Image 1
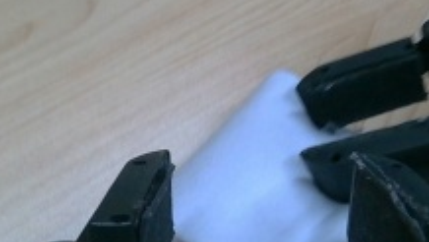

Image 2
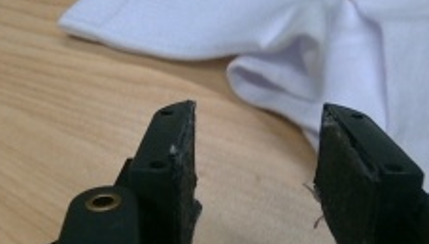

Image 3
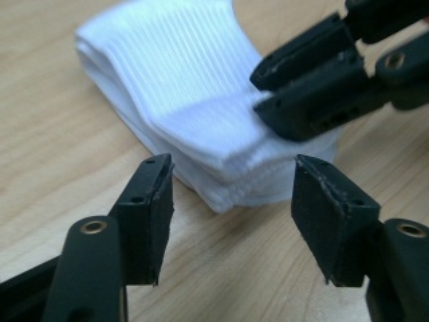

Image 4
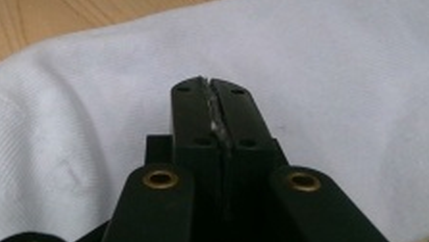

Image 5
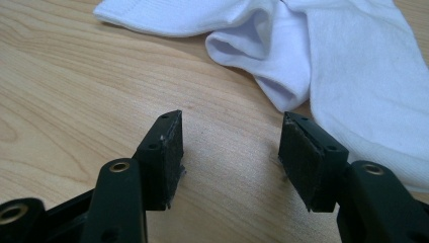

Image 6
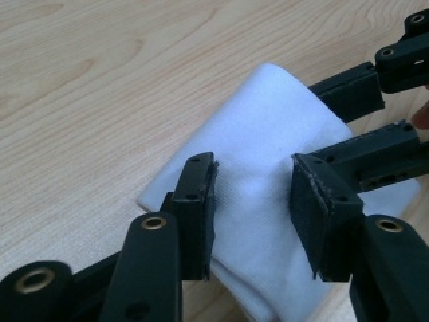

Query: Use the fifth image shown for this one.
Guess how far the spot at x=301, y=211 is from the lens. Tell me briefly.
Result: Around 9.5 cm.
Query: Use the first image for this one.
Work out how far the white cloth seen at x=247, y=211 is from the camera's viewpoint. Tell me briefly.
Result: Looks like 12.9 cm.
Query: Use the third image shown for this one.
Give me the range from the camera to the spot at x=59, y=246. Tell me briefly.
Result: It's about 11.7 cm away.
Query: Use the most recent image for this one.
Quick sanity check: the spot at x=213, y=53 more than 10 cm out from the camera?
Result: yes
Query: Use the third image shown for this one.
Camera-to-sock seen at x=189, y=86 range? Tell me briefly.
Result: 13.1 cm from the camera.
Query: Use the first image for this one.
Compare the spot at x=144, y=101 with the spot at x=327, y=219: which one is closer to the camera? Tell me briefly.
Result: The spot at x=327, y=219.
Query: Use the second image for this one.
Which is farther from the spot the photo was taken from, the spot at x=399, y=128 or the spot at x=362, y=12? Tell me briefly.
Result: The spot at x=362, y=12, by depth.
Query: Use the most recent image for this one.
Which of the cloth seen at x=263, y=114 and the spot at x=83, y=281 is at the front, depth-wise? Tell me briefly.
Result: Closer: the spot at x=83, y=281
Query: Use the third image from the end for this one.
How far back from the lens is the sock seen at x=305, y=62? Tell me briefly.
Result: About 13.2 cm.
